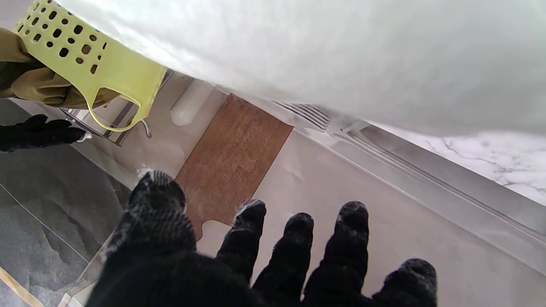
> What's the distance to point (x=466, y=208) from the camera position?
~43 centimeters
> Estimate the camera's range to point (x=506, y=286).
~41 centimeters
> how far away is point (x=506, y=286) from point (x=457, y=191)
~19 centimeters
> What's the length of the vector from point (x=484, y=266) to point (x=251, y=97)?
~55 centimeters
